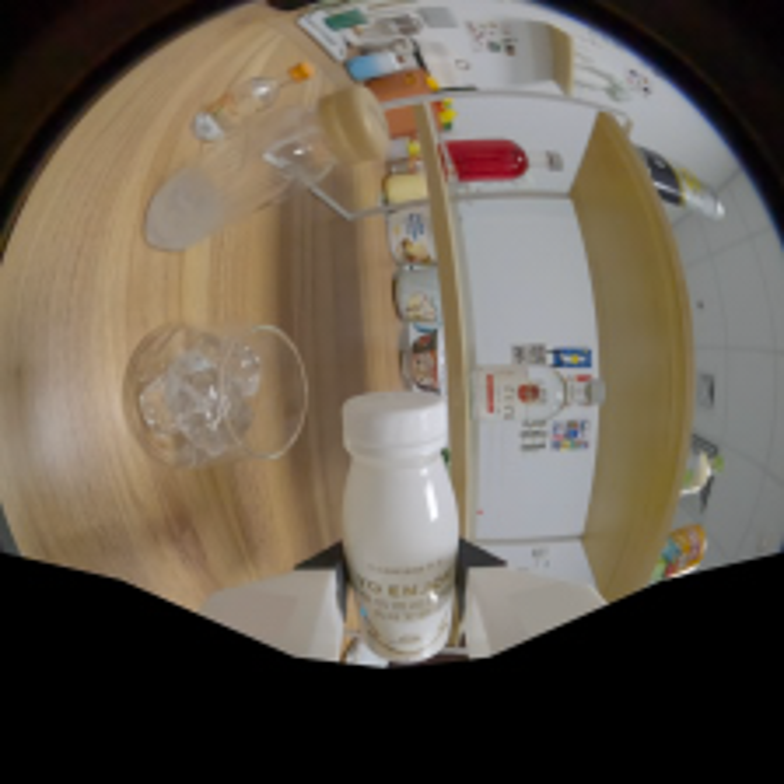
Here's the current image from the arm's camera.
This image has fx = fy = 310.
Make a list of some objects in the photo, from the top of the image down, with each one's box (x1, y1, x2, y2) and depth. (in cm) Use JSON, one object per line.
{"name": "red bottle", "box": [444, 140, 564, 182], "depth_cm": 16.8}
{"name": "small food can", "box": [385, 172, 427, 203], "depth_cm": 53.1}
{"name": "small food can", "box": [388, 210, 438, 266], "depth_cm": 53.5}
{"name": "small food can", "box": [396, 270, 441, 326], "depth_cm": 57.1}
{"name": "glass of ice", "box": [122, 326, 308, 469], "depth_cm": 11.2}
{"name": "small food can", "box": [402, 326, 444, 396], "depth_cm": 57.0}

